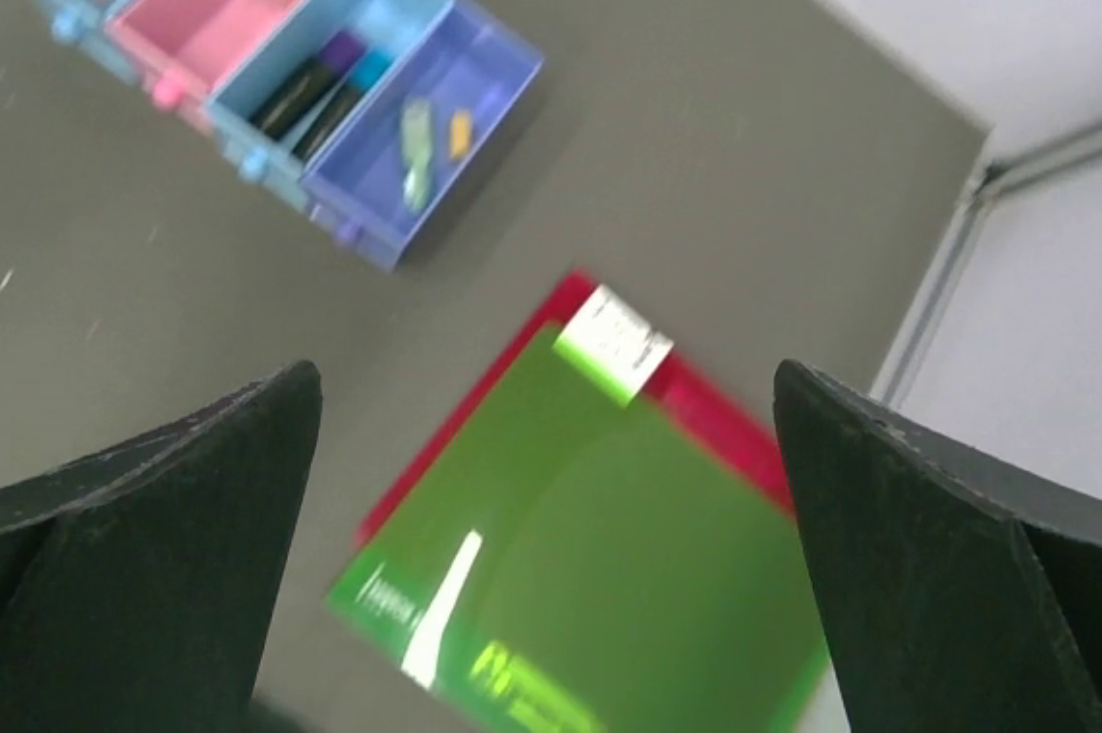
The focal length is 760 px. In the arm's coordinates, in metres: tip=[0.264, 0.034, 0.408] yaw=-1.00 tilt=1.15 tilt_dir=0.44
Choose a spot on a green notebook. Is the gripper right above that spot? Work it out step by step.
Green notebook: at (576, 577)
Spot straight below the gripper: (398, 447)
Offset right in the picture ≈ 0.124 m
Offset up in the picture ≈ -0.087 m
Picture right, in the arm's axes = (cos(yaw), sin(yaw)) = (cos(-1.00), sin(-1.00)) = (0.540, -0.841)
Picture up, in the arm's axes = (-sin(yaw), cos(yaw)) = (0.841, 0.540)
Move = offset right · picture right + offset up · picture up = 0.124 · (0.540, -0.841) + (-0.087) · (0.841, 0.540) = (-0.006, -0.151) m
Target = tip + move = (0.264, 0.034) + (-0.006, -0.151) = (0.258, -0.117) m
Length of the move = √((-0.006)² + (-0.151)²) = 0.151 m
Lined up (within 0.02 m)? 0.151 ≥ 0.02, so no
